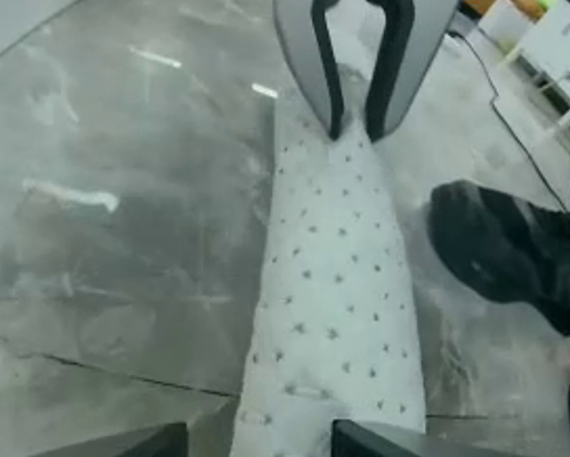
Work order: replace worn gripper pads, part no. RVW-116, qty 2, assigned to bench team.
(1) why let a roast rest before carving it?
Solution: Resting helps the meat hold on to its juices when you cut it.
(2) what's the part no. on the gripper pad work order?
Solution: RVW-116
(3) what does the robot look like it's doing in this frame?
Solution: It looks like a gripper is picking up or handling a white patterned piece of fabric on the floor.
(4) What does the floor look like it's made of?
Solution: It looks like smooth, polished concrete.
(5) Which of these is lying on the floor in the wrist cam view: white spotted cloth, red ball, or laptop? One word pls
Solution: Cloth
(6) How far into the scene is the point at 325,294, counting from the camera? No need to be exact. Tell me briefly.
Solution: The point at 325,294 is at a depth of 13 cm.
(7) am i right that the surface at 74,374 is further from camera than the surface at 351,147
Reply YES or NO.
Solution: NO.
